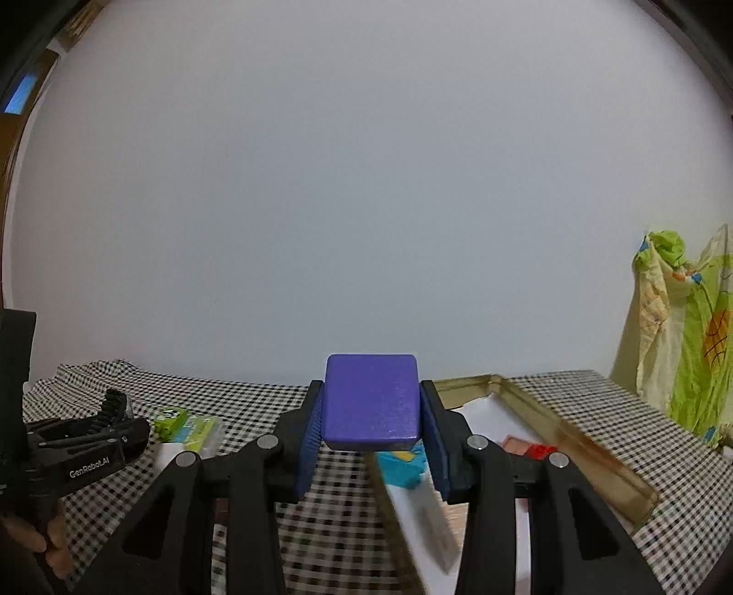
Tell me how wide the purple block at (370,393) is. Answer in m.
Approx. 0.037 m.

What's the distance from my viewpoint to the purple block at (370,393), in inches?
Approx. 4.2 in.

